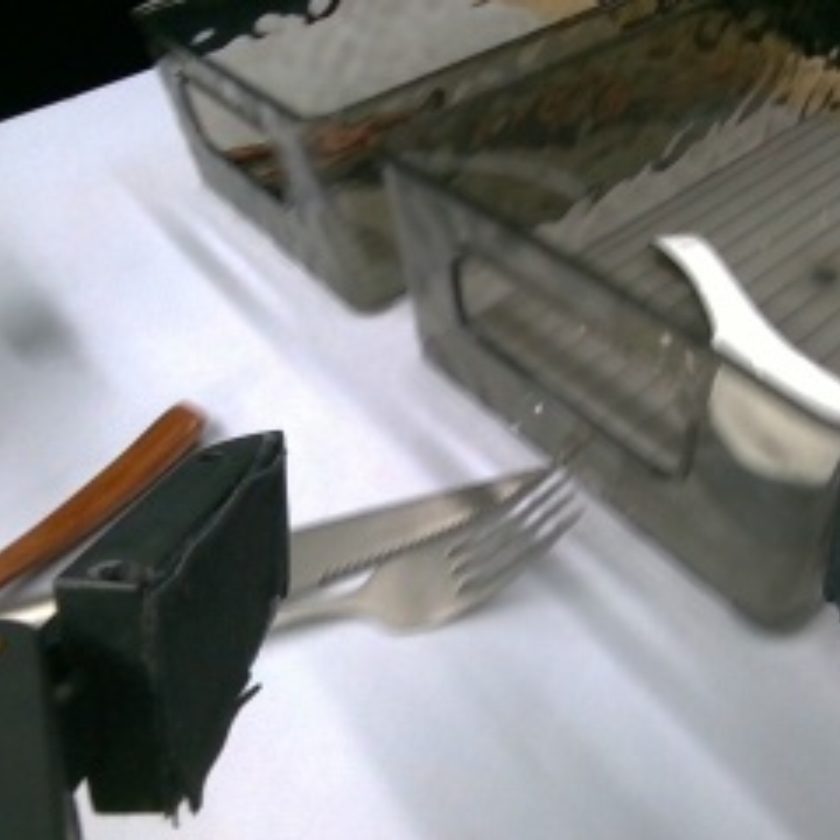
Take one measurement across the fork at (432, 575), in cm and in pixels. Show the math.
Physical size ≈ 2.2 cm
Edge pixels: (417, 545), (453, 617)
Apparent size = sqrt((453 - 417)^2 + (617 - 545)^2) = 80 px
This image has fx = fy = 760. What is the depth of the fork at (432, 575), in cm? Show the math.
Distance from the camera = focal length * physical size / apparent size = 760 * 2.2 / 80 = 20.9 cm
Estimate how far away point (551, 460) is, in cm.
22.4
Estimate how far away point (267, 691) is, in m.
0.186
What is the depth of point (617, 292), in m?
0.157
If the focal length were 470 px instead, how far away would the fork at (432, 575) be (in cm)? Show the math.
Distance from the camera = focal length * physical size / apparent size = 470 * 2.2 / 80 = 12.9 cm
